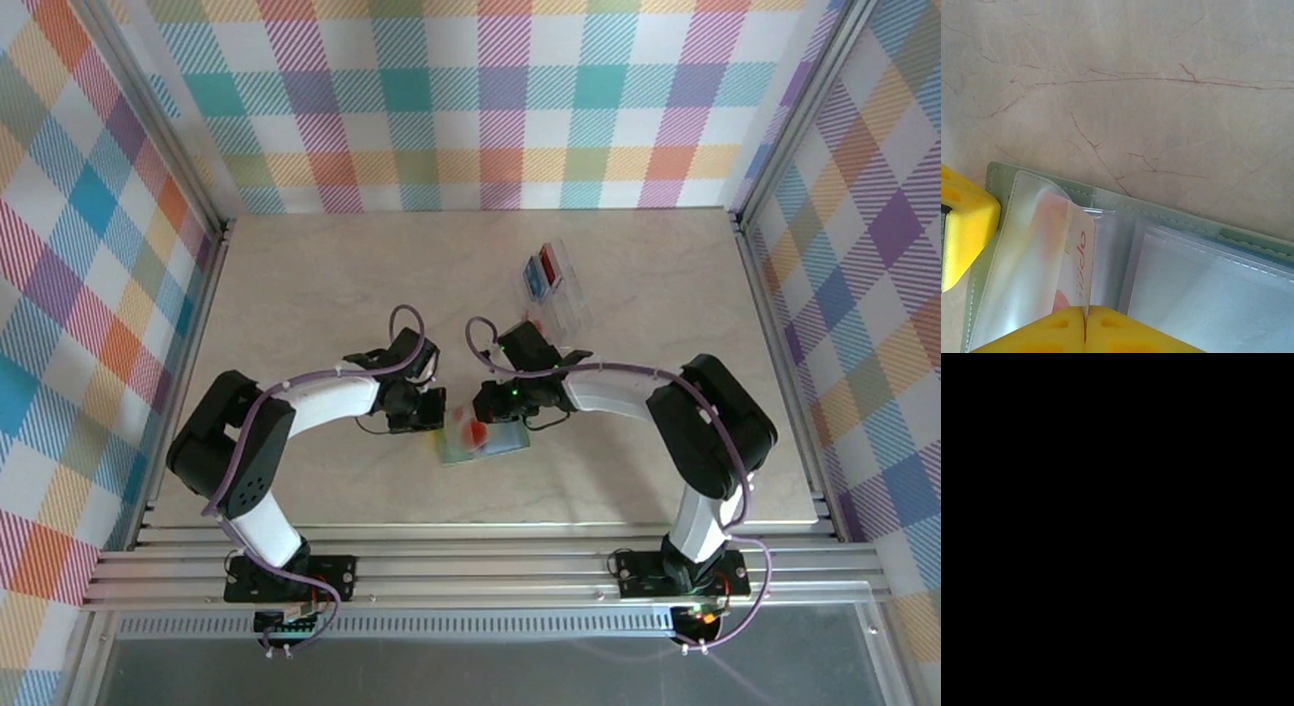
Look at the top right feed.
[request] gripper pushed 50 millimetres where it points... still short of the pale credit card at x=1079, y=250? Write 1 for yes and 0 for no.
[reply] 0
